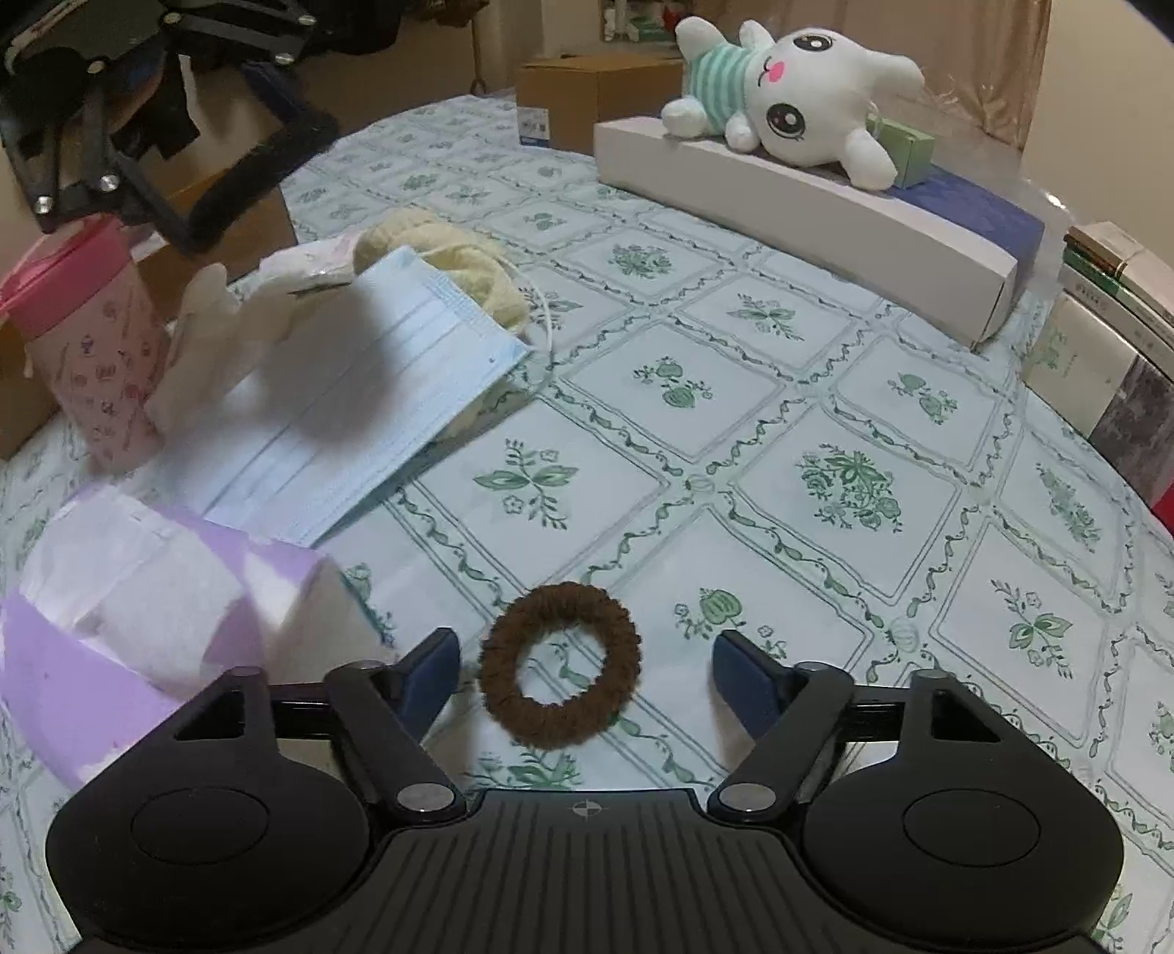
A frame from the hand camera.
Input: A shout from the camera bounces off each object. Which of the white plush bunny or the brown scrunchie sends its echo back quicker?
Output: The brown scrunchie.
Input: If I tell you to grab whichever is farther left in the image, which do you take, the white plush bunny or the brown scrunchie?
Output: The brown scrunchie.
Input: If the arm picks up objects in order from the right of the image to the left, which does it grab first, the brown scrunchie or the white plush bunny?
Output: The white plush bunny.
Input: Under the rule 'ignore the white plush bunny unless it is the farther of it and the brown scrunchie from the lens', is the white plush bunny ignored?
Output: No.
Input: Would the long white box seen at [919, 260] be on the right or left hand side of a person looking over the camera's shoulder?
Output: Right.
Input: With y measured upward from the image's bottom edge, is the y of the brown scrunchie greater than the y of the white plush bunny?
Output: No.
